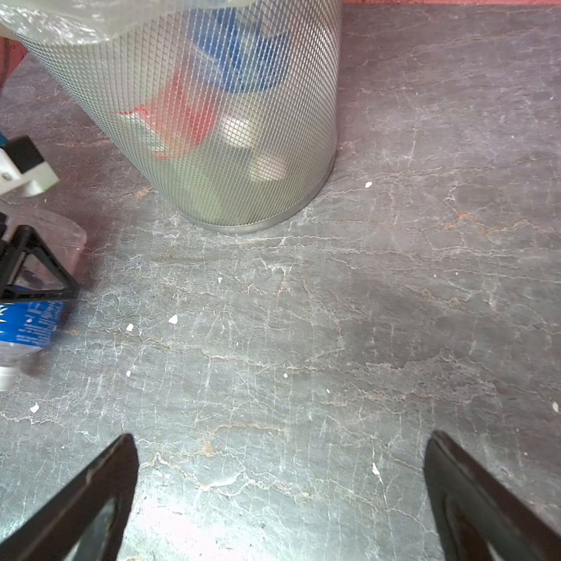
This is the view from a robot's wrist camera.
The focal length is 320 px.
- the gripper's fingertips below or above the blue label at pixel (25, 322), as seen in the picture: below
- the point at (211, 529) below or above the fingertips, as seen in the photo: below
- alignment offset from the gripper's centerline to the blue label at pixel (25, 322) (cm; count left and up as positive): (24, -9)
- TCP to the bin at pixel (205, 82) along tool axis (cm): 15
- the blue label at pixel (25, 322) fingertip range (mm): 314
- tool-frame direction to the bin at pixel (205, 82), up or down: up
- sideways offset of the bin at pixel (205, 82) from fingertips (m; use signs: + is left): 0.04
